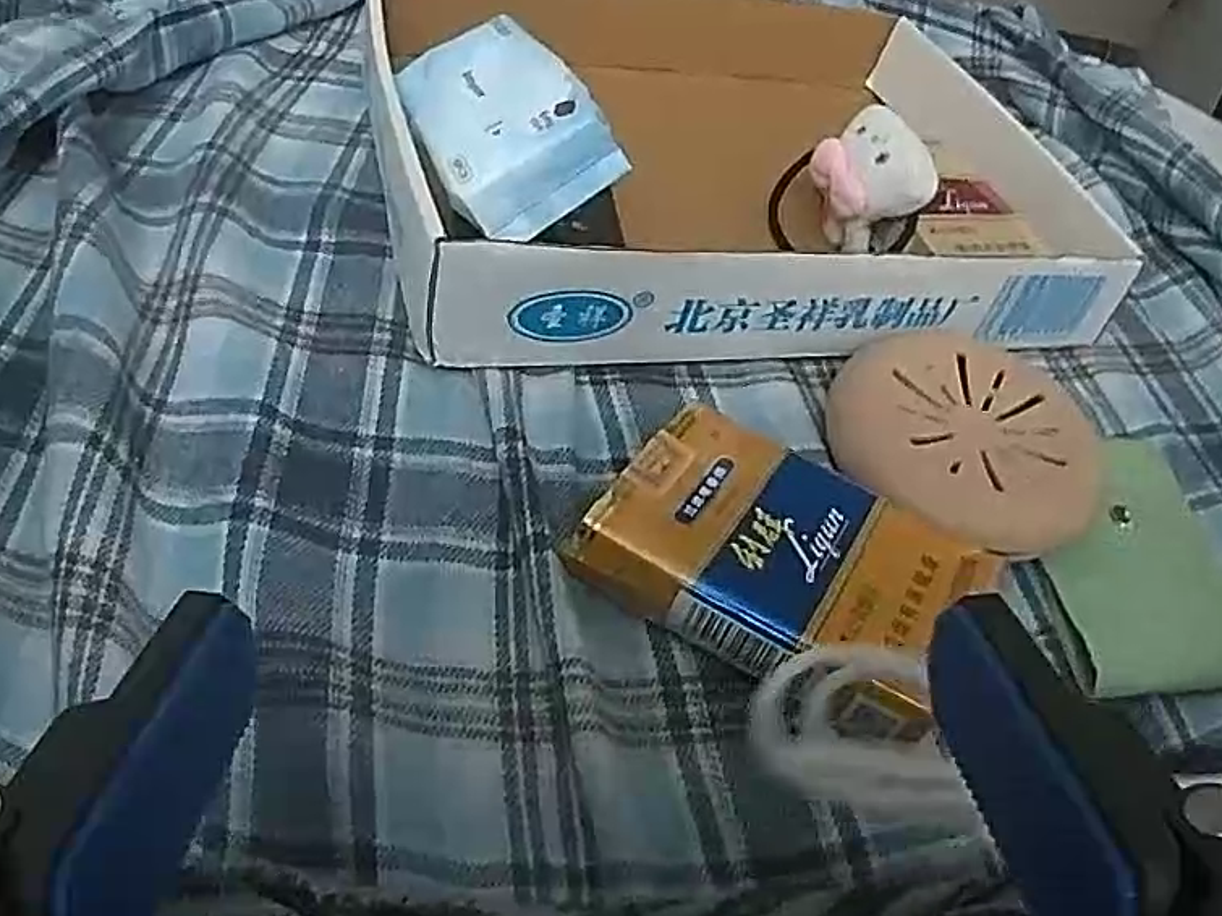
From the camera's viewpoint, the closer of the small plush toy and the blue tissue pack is the blue tissue pack.
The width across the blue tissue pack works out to 2in.
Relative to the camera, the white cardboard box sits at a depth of 10in.
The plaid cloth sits 9in from the camera.
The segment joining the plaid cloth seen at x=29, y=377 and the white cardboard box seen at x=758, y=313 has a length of 8in.
